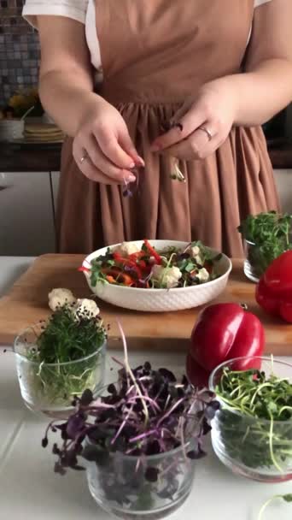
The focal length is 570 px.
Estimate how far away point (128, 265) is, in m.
0.78
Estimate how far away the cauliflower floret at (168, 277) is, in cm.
72.7
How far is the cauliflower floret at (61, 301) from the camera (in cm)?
73.2
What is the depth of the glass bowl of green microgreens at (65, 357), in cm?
54.0
